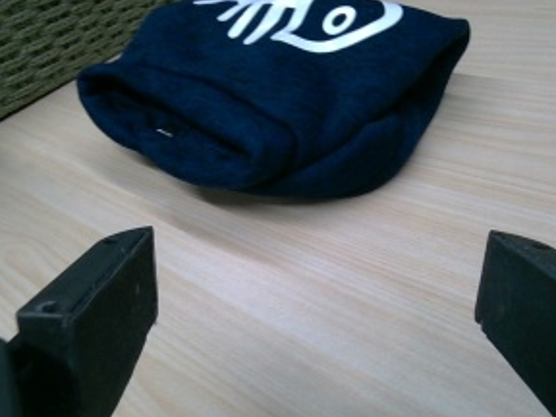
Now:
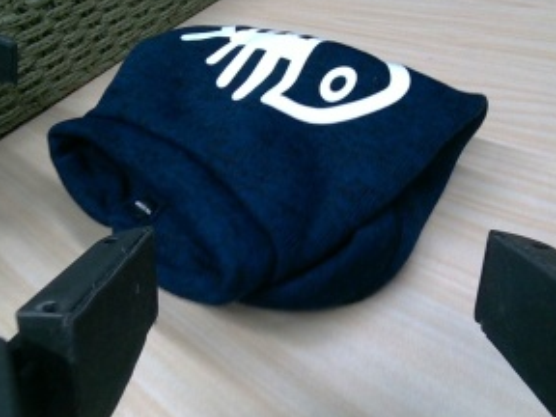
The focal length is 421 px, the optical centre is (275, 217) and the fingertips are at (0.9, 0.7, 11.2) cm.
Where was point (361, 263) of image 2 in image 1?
[371, 150]
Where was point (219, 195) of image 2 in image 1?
[240, 106]
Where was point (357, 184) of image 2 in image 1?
[362, 87]
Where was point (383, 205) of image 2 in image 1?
[386, 104]
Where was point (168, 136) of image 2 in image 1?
[189, 72]
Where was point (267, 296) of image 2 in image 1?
[290, 179]
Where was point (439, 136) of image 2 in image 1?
[431, 46]
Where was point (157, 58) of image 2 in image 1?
[173, 18]
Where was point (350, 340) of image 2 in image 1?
[364, 220]
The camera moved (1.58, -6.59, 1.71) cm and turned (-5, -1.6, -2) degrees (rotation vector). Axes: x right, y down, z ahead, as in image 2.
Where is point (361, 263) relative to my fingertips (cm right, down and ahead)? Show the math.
Same point in image 1: (371, 150)
Lens distortion: small
Without the rotation = (371, 150) rotated by (5, 1.6, 2) degrees = (388, 115)
Shift in y = 115 - 263 = -148 px
Pixels from centre = 115 - 217 = -102 px
Depth = (focal length × move down - pixels from centre × move ahead) / shift = (421 × (-6.59) - (-102) × 1.71) / (-148) = (-2774.39 - (-174.42)) / (-148) = -2599.97 / (-148) = 17.6 cm
Right of the camera = (x - centre x) × depth / focal length = (361 - 275) × 17.6 / 421 = 3.6 cm
Down from the camera = (y - centre y) × depth / focal length = (263 - 217) × 17.6 / 421 = 1.9 cm
From the fingertips = (right, down, depth) - fingertips = (3.6, 1.9, 17.6) - (0.9, 0.7, 11.2) = (2.7, 1.2, 6.4) cm
Between the fingers? no
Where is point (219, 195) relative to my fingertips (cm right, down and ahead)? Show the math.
Same point in image 1: (240, 106)
Lens distortion: small
Without the rotation = (240, 106) rotated by (5, 1.6, 2) degrees = (256, 65)
Shift in y = 65 - 195 = -130 px
Pixels from centre = 65 - 217 = -152 px
Depth = (focal length × move down - pixels from centre × move ahead) / shift = (421 × (-6.59) - (-152) × 1.71) / (-130) = (-2774.39 - (-259.92)) / (-130) = -2514.47 / (-130) = 19.3 cm
Right of the camera = (x - centre x) × depth / focal length = (219 - 275) × 19.3 / 421 = -2.6 cm
Down from the camera = (y - centre y) × depth / focal length = (195 - 217) × 19.3 / 421 = -1.0 cm
From the fingertips = (right, down, depth) - fingertips = (-2.6, -1.0, 19.3) - (0.9, 0.7, 11.2) = (-3.5, -1.7, 8.1) cm
Between the fingers? no
